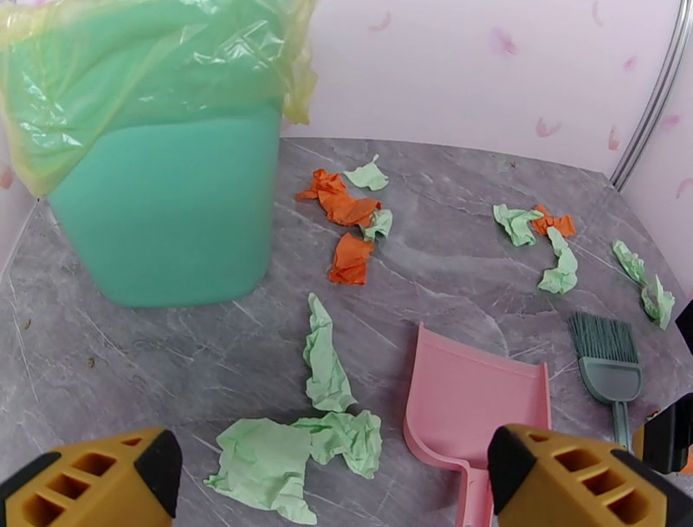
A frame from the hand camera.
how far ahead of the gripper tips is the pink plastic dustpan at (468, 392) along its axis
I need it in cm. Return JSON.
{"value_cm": 15.4}
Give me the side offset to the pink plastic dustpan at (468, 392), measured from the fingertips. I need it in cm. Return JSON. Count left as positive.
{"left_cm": -11.3}
